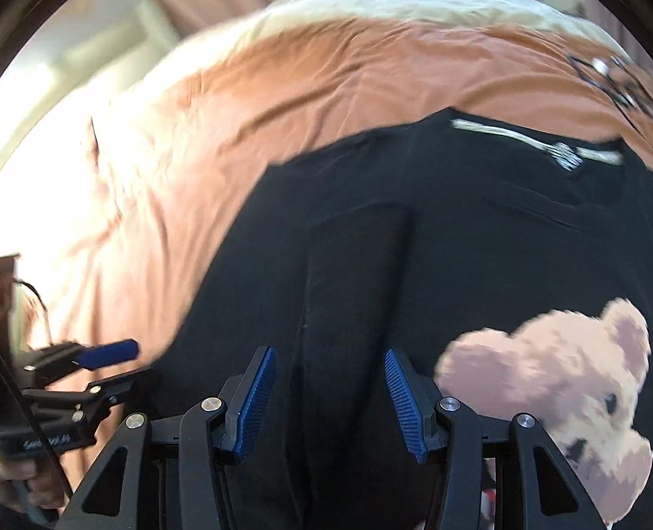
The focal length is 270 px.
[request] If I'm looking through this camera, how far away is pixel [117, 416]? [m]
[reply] 0.232 meters
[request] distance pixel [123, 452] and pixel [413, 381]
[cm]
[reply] 9.7 centimeters
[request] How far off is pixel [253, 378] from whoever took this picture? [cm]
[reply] 8.9 centimeters
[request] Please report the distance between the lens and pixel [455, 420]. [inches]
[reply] 2.5 inches
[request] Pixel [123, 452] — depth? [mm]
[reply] 46 millimeters
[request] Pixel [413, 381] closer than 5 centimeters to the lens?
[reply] No
